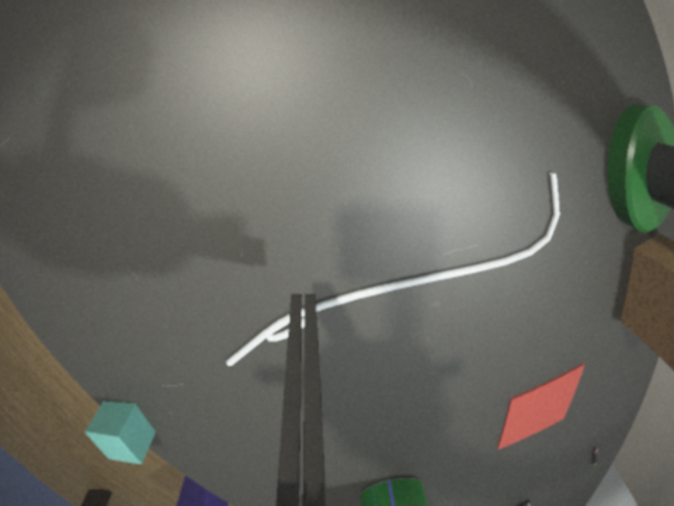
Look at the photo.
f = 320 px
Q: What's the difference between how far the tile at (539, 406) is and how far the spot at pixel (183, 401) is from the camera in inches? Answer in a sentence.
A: How much farther the tile at (539, 406) is than the spot at pixel (183, 401) from the camera: 1.5 in.
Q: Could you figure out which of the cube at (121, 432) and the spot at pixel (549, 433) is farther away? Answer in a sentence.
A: Of the pair the cube at (121, 432) and the spot at pixel (549, 433), the one farther out is the spot at pixel (549, 433).
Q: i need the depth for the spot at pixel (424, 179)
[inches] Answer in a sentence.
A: The camera is separated from the spot at pixel (424, 179) by 5.9 in.
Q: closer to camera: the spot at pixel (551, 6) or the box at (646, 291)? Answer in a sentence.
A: When the spot at pixel (551, 6) and the box at (646, 291) are compared by distance to the camera, the closer is the spot at pixel (551, 6).
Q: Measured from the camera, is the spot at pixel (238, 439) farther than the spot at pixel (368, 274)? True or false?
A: true
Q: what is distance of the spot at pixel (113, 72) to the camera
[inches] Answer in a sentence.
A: The camera depth at the spot at pixel (113, 72) is 4.4 in.
